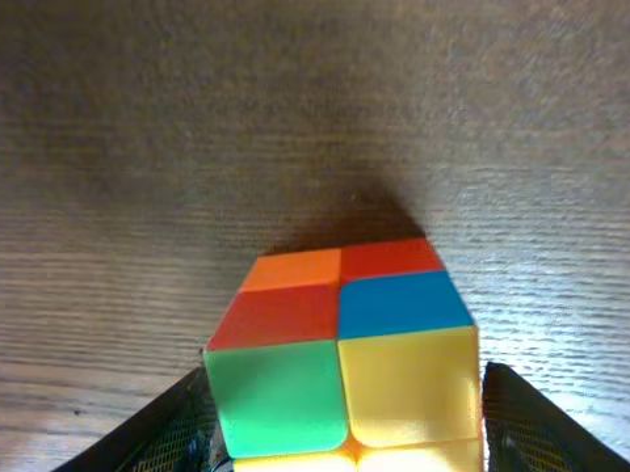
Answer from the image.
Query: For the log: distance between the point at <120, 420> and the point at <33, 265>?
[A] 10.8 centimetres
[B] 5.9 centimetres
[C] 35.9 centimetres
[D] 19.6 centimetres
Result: [B]
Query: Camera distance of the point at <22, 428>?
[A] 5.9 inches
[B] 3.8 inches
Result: [A]
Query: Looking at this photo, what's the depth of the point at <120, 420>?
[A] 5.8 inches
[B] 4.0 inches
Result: [A]
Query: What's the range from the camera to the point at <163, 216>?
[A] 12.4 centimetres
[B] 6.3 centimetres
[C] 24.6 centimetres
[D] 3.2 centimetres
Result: [A]
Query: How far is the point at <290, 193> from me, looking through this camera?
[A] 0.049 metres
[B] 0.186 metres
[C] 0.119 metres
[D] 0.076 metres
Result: [C]
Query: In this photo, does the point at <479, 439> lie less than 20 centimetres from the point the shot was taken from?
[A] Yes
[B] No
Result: [A]
